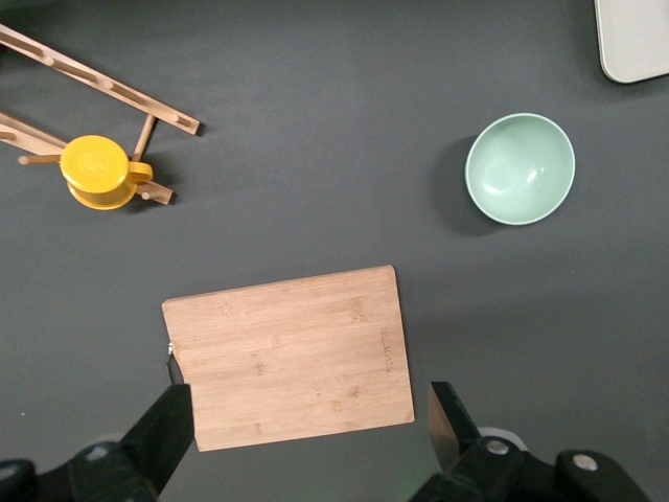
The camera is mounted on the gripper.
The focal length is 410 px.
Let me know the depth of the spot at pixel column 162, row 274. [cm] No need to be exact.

57 centimeters

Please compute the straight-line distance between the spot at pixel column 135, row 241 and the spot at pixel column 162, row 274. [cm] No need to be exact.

6 centimeters

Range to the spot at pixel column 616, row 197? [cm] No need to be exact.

55 centimeters

